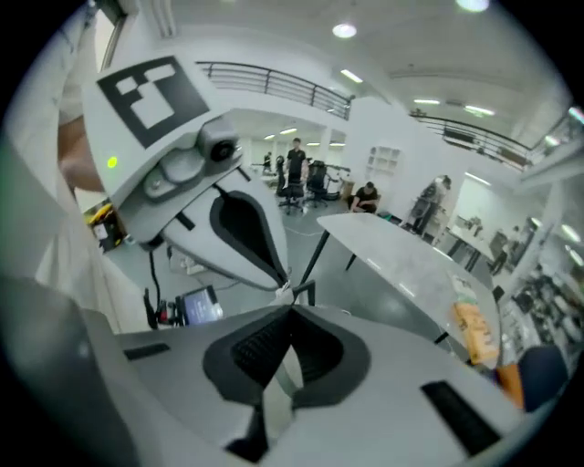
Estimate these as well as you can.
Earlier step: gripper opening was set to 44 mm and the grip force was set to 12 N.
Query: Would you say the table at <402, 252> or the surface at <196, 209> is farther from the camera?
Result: the table at <402, 252>
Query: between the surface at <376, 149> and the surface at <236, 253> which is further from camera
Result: the surface at <376, 149>
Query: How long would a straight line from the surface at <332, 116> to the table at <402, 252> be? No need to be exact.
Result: approx. 15 ft
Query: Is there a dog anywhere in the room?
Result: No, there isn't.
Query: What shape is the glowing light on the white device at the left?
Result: Round
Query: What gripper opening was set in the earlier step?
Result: The gripper opening was set to 44 mm.
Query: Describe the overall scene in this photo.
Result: A wide, fisheye view shows a bright indoor workspace with white walls, ceiling lights and railings along an upper level. Grey and black gripper parts fill the foreground, with a white device bearing a black-and-white marker at the left. Several people, some office chairs and a pale table are further back.
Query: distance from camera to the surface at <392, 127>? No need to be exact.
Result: approx. 9 ft
